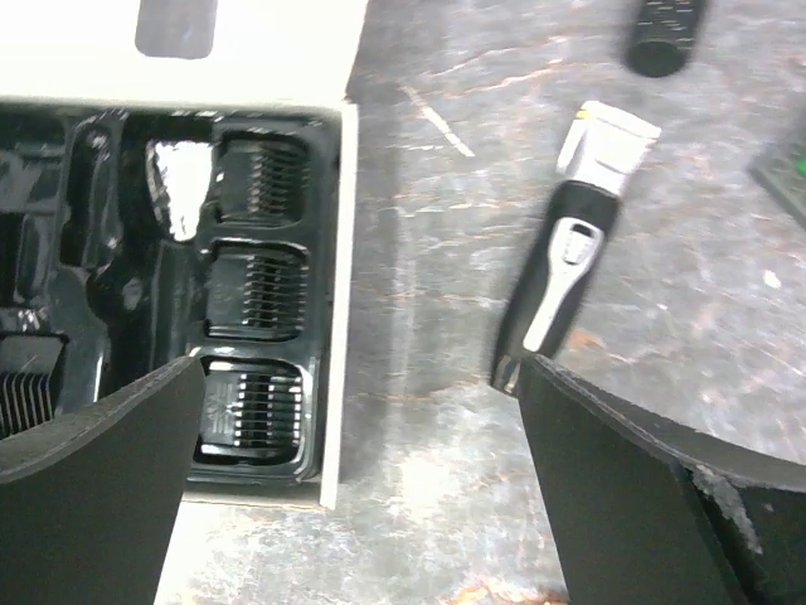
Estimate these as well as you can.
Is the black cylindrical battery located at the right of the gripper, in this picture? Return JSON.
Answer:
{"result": true}
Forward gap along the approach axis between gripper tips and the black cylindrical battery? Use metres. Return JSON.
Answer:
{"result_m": 0.247}
